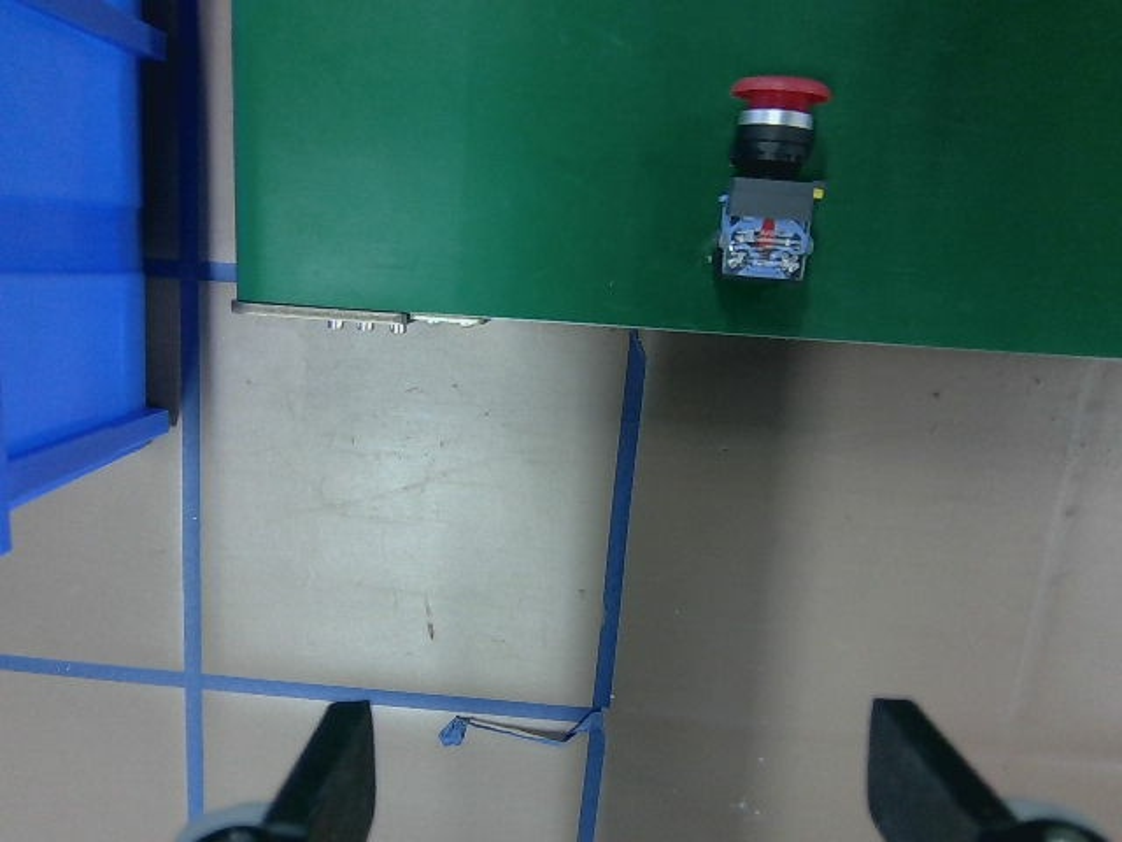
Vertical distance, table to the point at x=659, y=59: 70 millimeters
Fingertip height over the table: 289 millimeters
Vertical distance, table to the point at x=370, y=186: 71 millimeters
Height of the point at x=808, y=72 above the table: 70 millimeters
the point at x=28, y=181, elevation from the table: 100 millimeters
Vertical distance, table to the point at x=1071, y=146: 70 millimeters
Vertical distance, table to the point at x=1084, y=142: 69 millimeters
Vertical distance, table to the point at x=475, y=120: 71 millimeters
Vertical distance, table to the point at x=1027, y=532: 0 millimeters
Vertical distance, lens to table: 434 millimeters
